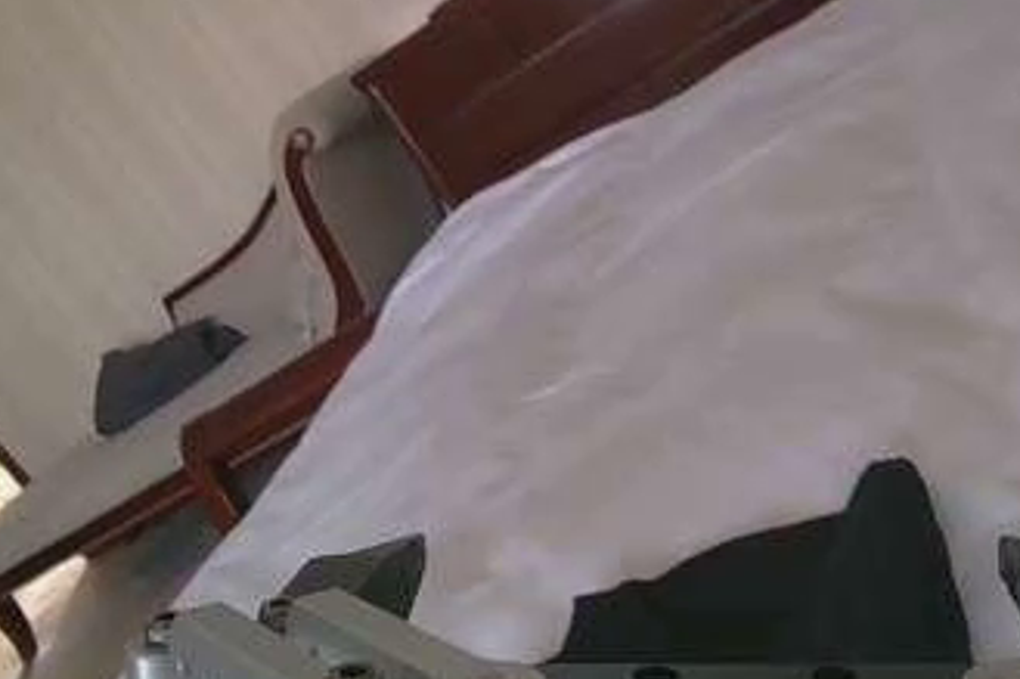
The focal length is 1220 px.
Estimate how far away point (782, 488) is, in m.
0.534
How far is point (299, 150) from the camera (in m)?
2.919
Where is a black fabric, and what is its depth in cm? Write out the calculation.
Location: (144, 379)
Edge pixels: (95, 406), (218, 323)
Apparent span = √((218 - 95)² + (406 - 323)²) = 148 px
Physical span ≈ 44.4 cm
Depth = focal length · physical span / apparent span = 1220 · 44.4 / 148 = 366.0 cm
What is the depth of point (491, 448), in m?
0.780
